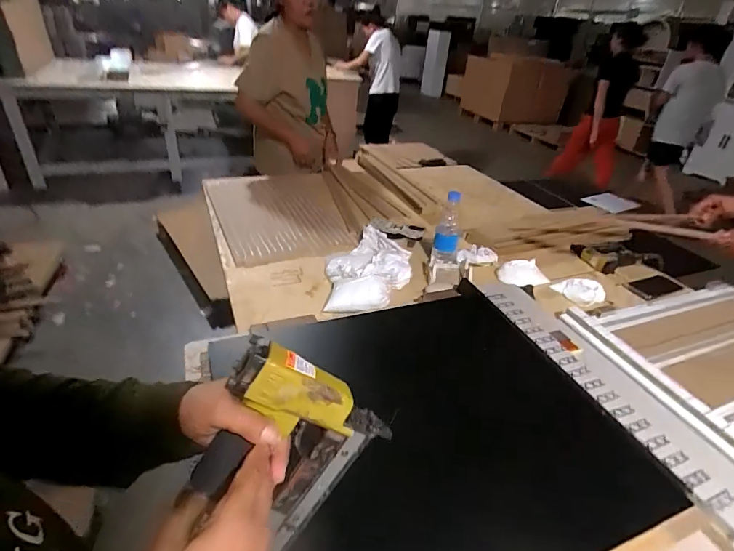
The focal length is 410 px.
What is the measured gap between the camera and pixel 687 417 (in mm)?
692

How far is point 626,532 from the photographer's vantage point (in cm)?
51.9

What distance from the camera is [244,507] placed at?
0.29 meters

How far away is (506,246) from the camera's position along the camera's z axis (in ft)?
4.06

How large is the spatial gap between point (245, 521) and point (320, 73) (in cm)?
194.4

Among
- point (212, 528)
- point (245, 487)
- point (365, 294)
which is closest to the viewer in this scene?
point (212, 528)

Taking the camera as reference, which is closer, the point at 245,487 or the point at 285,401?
the point at 245,487

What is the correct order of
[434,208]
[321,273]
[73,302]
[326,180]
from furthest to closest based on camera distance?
[73,302]
[326,180]
[434,208]
[321,273]

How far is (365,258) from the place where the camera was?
108.6cm

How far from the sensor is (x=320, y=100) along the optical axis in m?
1.88

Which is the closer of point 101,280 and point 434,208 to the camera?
point 434,208

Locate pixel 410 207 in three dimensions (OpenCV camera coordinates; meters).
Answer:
(0.164, -0.253, 1.531)

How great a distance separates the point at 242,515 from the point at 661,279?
1324 mm

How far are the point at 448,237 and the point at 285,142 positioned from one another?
0.97 metres

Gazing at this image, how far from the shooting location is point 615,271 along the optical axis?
1190 mm

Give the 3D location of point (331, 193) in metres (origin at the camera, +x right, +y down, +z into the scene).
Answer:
(-0.136, -0.309, 1.551)

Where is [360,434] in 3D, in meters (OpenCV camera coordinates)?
(-0.006, 0.142, 0.368)

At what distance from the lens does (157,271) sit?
7.909ft

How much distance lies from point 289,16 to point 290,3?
2.56 inches

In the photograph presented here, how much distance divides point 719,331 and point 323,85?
1723 mm

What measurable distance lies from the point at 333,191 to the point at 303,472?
1.34 metres

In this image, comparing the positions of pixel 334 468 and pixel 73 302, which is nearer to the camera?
pixel 334 468

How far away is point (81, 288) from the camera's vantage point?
2.21m
